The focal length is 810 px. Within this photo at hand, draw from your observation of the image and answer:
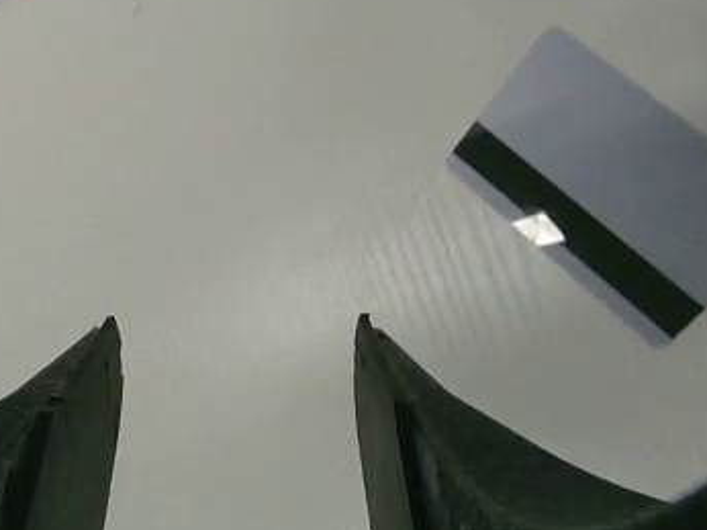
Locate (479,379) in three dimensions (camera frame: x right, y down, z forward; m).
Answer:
(0.041, 0.037, 0.271)

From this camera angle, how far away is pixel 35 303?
1.217 ft

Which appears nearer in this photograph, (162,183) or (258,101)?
(258,101)

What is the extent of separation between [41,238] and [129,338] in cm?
6.7

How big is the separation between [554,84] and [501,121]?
0.063 feet

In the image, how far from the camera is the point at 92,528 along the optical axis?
0.389ft

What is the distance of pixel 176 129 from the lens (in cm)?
31.2

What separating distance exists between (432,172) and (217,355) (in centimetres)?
11.9

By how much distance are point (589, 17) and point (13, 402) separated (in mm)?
195

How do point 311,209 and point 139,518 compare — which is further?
point 139,518

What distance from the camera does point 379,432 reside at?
11.4cm

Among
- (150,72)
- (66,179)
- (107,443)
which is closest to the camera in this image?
(107,443)

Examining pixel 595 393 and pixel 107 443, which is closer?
pixel 107 443

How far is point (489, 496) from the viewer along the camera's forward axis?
75 millimetres

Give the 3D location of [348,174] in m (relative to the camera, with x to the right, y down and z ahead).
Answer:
(-0.002, -0.031, 0.280)

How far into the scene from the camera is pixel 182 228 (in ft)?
1.048

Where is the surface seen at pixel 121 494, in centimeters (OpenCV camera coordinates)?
(-10.7, 10.6, 36.5)

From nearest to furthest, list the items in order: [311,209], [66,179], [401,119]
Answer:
[401,119]
[311,209]
[66,179]

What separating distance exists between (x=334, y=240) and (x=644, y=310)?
0.104 meters

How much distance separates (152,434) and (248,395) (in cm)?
6.0

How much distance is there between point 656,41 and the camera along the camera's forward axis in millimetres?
229

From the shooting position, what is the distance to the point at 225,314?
31.7 cm

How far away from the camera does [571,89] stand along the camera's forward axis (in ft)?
0.790
